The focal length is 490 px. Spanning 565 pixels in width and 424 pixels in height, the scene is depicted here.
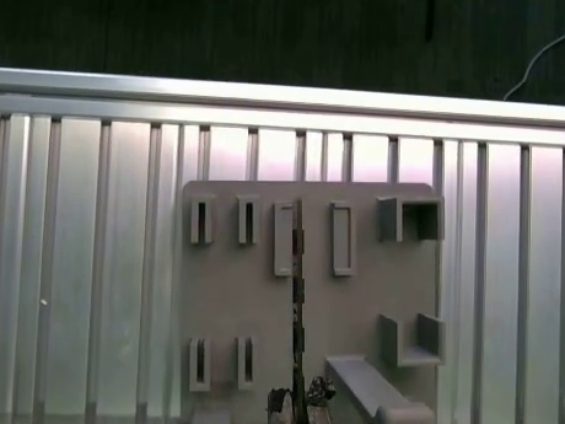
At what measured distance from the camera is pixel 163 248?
15.23 inches

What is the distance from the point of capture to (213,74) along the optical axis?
120.5cm

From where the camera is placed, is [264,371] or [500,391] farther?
[500,391]

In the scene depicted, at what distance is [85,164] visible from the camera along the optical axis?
38.1 centimetres

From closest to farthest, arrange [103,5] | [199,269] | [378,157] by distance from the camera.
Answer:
[199,269] < [378,157] < [103,5]

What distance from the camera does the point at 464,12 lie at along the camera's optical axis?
4.251 ft

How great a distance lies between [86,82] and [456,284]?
34.6 cm

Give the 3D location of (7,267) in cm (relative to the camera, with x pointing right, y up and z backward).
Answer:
(-21.5, -4.3, -37.3)

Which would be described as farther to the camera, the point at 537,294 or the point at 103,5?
the point at 103,5

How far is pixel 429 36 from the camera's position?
1.28m

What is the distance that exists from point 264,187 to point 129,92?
0.435 ft

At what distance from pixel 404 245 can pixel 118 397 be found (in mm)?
261

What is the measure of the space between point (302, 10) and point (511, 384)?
106.3 cm

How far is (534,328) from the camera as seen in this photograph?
0.42 m

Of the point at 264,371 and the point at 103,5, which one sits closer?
the point at 264,371

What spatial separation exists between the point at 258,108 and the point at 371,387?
23.0cm

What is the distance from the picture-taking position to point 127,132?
38.7 centimetres

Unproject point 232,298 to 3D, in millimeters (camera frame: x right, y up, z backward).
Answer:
(-40, -68, -388)

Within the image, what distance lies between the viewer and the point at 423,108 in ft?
1.37

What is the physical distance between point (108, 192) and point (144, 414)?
17.9 centimetres

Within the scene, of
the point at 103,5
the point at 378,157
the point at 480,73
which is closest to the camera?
the point at 378,157

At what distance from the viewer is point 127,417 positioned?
1.250ft

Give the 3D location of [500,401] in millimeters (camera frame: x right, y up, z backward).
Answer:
(185, -161, -418)
